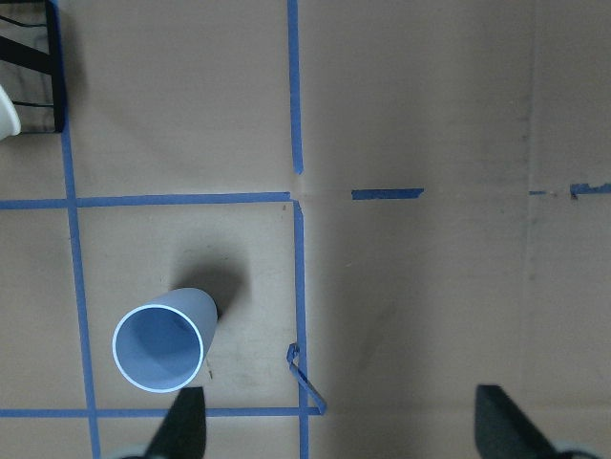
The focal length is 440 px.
Query: In this picture, how far from the camera is the spot at pixel (431,272)? Round it.
Result: 46 cm
Query: Measure the spot at pixel (431,272) to the spot at pixel (581,73), straight line. Round it.
Result: 24 cm
Query: In this picture, how far from the camera is the spot at pixel (436,64)? Round it.
Result: 44 cm
Query: How far is the spot at pixel (581,73) from me, looking through this camera? Round it.
Result: 43 cm
Query: For this image, determine the depth of the spot at pixel (452,34). Round it.
Result: 43 cm
Query: The spot at pixel (400,268) — depth? Round it.
Result: 46 cm
